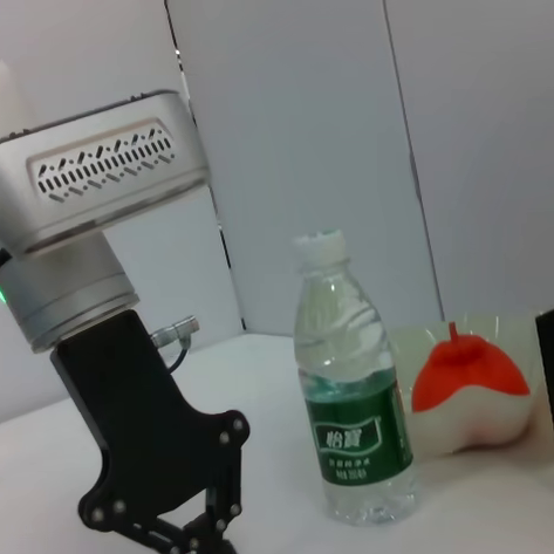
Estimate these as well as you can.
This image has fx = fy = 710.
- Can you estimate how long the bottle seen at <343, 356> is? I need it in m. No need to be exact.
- 0.18 meters, roughly.
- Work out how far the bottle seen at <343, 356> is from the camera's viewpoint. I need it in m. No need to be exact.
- 0.42 meters.
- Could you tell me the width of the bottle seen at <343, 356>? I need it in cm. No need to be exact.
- About 6 centimeters.
